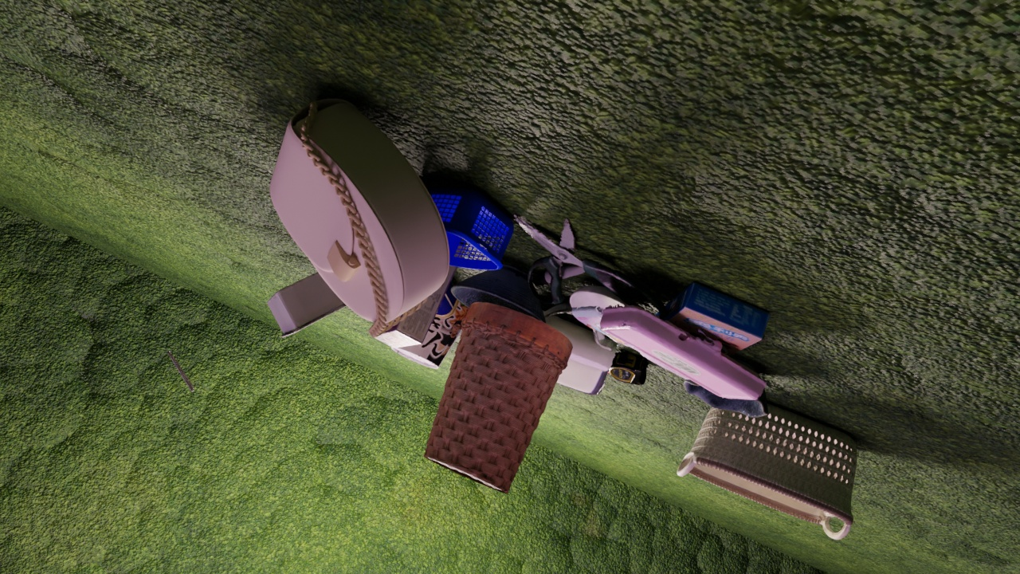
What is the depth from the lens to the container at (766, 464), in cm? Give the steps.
Edge pixels: (686, 454), (852, 522)
Real size parallel to the image plane ~ 27.2 cm
Apparent size = sqrt((852 - 686)**2 + (522 - 454)**2) = 179 px
Focal length ~ 730 px
Distance from the camera = focal length * real size / apparent size = 730 * 27.2 / 179 = 110.9 cm
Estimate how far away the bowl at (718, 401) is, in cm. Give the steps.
Edge pixels: (684, 389), (766, 407)
Real size parallel to the image plane ~ 11.0 cm
Apparent size = sqrt((766 - 684)**2 + (407 - 389)**2) = 84 px
Distance from the camera = focal length * real size / apparent size = 730 * 11.0 / 84 = 95.6 cm
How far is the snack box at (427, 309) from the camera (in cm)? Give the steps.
Edge pixels: (378, 340), (455, 267)
Real size parallel to the image plane ~ 14.4 cm
Apparent size = sqrt((455 - 378)**2 + (340 - 267)**2) = 106 px
Distance from the camera = focal length * real size / apparent size = 730 * 14.4 / 106 = 99.2 cm
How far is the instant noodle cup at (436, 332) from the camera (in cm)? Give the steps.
Edge pixels: (464, 305), (413, 361)
Real size parallel to the image plane ~ 12.8 cm
Apparent size = sqrt((464 - 413)**2 + (361 - 305)**2) = 76 px
Distance from the camera = focal length * real size / apparent size = 730 * 12.8 / 76 = 122.9 cm
